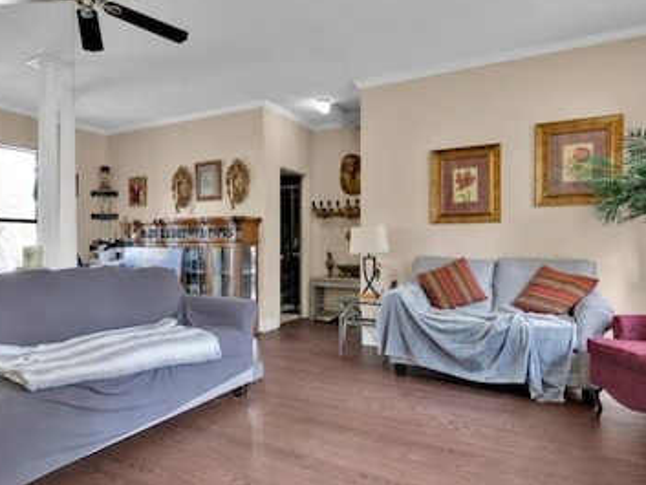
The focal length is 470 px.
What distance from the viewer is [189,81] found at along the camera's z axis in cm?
473

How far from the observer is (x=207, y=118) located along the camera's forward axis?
584 centimetres

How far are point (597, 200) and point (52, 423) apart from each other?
407 centimetres

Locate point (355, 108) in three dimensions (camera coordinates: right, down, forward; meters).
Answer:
(0.36, -1.63, 5.83)

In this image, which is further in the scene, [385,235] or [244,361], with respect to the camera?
[385,235]

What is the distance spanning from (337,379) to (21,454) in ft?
7.41

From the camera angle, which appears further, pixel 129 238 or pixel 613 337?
pixel 129 238

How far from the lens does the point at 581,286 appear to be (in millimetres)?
3642

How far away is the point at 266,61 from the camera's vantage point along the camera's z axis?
4.27 meters

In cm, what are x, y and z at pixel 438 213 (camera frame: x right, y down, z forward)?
(106, -27, 459)

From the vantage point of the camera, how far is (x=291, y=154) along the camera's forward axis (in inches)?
239

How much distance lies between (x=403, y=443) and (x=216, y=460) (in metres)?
0.96

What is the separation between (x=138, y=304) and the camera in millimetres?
2955

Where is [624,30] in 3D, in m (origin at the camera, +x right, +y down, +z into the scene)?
(2.30, -1.64, 3.90)

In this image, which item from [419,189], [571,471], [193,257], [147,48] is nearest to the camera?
[571,471]

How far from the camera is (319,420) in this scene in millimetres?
2743

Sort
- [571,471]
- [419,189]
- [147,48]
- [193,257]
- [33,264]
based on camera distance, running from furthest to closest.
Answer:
[193,257], [419,189], [147,48], [33,264], [571,471]

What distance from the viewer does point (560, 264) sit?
12.9ft

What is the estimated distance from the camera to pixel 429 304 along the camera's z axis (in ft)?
12.9

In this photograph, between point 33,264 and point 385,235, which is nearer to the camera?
point 33,264

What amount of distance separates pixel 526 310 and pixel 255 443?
92.7 inches

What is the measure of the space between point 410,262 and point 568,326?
170 centimetres

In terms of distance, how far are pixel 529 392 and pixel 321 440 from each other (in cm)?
162
